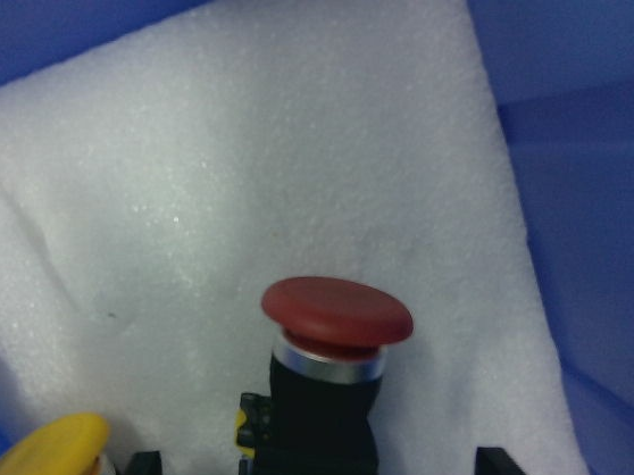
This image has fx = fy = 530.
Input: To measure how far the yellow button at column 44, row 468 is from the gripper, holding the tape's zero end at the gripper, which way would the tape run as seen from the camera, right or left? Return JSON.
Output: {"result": "left"}
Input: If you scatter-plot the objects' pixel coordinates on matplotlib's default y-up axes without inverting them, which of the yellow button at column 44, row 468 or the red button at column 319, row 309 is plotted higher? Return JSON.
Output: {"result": "the yellow button"}
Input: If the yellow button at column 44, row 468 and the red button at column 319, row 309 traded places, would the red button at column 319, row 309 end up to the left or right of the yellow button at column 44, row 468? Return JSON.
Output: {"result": "left"}
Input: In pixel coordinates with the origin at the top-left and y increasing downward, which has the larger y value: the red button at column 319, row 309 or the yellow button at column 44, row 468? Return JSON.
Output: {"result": "the yellow button"}
